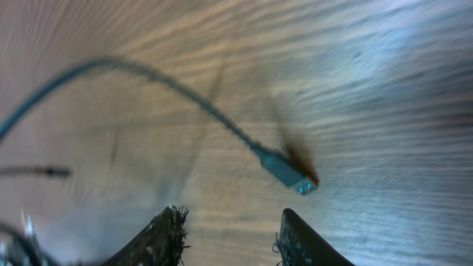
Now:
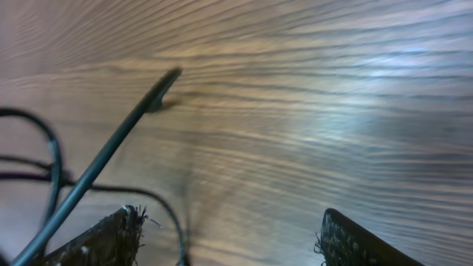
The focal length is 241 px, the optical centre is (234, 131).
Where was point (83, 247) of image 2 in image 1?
on the gripper
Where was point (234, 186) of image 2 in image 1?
[203, 157]
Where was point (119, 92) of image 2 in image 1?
[97, 96]
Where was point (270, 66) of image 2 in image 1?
[203, 36]
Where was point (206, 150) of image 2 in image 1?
[174, 130]
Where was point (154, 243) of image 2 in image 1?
hidden
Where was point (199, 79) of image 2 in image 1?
[152, 65]
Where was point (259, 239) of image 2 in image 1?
[233, 200]
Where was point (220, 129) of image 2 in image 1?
[179, 107]
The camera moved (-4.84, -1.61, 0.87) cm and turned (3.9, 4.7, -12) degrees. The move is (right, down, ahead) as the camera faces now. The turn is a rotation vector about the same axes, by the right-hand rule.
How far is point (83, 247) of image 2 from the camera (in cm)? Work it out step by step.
Match in image 1: it moves with the camera, so can't triangulate
Depth by eye ~ 6.2 cm
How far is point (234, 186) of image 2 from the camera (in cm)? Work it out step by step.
Match in image 1: (203, 157)
Lens distortion: small
With the camera's turn undone = (203, 157) rotated by (-3.9, -4.7, 12) degrees = (176, 165)
Shift in x = 176 - 234 = -58 px
Pixels from centre = 176 - 234 = -58 px
Depth = (focal length * move right - pixels from centre * move ahead) / shift = (241 * (-4.84) - (-58) * 0.87) / (-58) = (-1166.44 - (-50.46)) / (-58) = -1115.98 / (-58) = 19.2 cm
